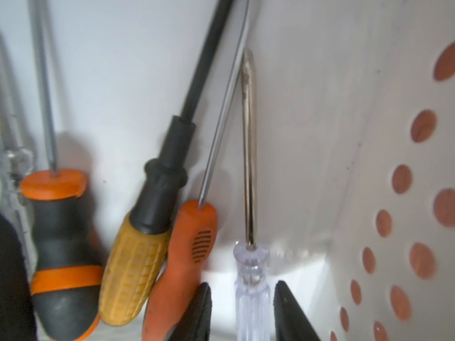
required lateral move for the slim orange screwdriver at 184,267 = left
